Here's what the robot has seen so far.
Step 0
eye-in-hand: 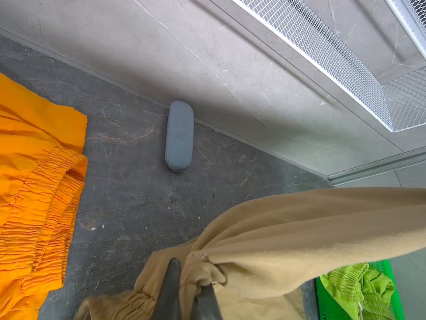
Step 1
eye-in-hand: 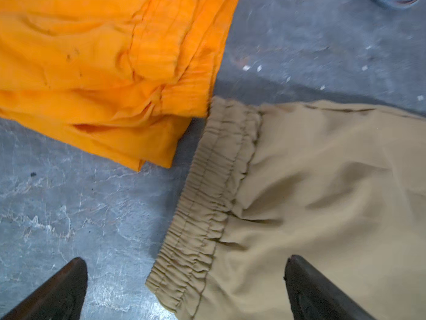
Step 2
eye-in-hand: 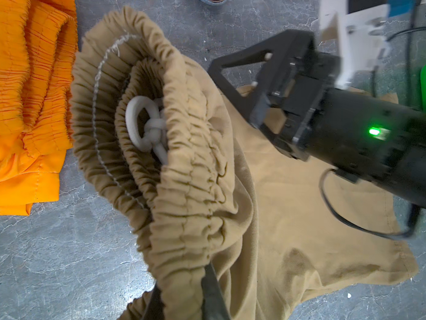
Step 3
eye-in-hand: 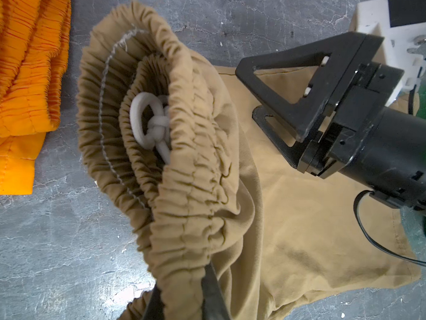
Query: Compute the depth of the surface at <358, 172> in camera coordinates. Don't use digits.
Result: seventeen centimetres
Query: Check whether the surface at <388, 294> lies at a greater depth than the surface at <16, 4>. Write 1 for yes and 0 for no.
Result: 1
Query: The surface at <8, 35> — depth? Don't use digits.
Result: thirteen centimetres
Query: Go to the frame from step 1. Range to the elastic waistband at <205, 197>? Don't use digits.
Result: seventeen centimetres
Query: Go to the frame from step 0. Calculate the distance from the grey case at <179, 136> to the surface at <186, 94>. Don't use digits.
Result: eleven centimetres
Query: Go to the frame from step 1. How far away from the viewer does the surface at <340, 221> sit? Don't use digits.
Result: eighteen centimetres
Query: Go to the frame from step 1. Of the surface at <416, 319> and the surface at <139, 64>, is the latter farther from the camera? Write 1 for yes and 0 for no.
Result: 0
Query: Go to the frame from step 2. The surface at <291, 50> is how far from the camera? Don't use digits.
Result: fifteen centimetres
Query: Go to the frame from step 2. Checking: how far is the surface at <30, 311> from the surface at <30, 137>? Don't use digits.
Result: sixteen centimetres
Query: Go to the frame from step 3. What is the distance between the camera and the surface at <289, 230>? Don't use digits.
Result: thirty centimetres
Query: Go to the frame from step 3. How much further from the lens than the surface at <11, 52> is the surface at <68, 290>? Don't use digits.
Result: four centimetres
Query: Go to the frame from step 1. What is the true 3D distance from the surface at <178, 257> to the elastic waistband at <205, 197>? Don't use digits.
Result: five centimetres
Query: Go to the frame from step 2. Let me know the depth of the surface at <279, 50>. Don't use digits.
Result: fifteen centimetres
